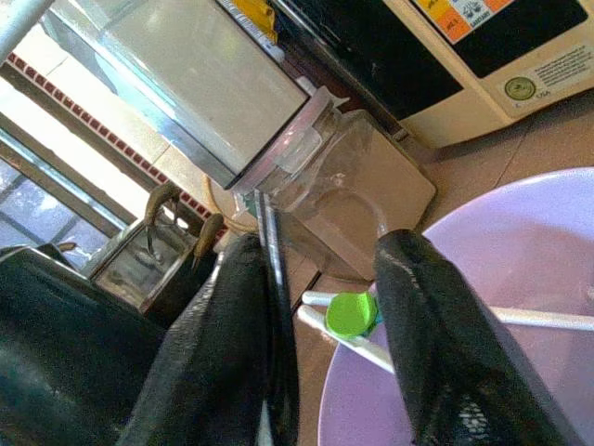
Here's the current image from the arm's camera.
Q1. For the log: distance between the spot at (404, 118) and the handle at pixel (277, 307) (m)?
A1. 0.311 m

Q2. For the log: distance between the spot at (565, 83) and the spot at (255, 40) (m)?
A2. 0.222 m

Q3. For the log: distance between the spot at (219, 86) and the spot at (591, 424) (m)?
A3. 0.286 m

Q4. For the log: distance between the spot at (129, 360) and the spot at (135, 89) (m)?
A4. 0.219 m

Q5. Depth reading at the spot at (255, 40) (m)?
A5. 0.302 m

